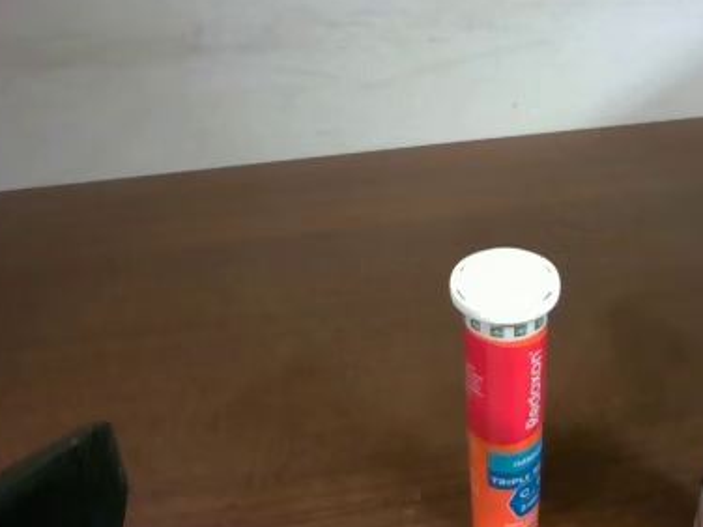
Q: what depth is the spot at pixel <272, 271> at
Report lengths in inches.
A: ~18.3 inches.
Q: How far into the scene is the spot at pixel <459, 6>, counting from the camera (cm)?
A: ~54.5 centimetres.
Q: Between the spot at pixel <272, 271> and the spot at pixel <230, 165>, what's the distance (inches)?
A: ~8.6 inches.
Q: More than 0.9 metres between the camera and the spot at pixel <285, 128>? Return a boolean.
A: False
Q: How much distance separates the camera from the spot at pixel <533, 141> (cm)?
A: ~59.7 centimetres.
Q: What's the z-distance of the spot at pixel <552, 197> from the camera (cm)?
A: ~49.7 centimetres.
